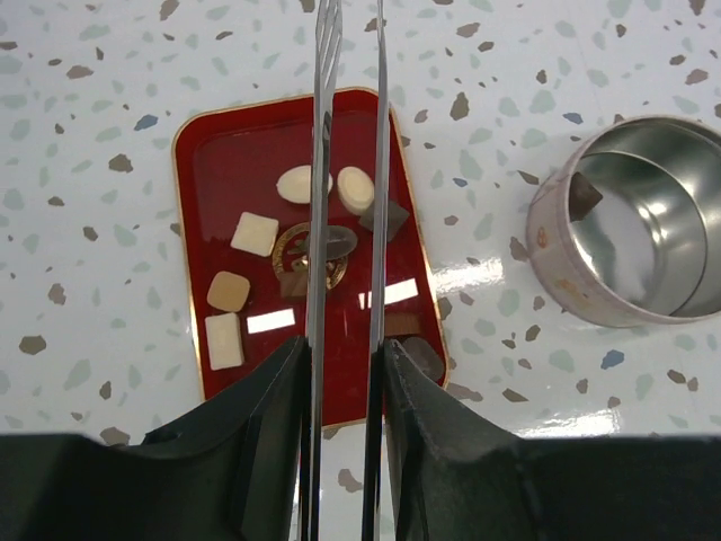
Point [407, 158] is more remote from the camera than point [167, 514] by 12 inches.
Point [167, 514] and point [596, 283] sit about 11 inches from each other.
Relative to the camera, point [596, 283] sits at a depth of 10 inches.
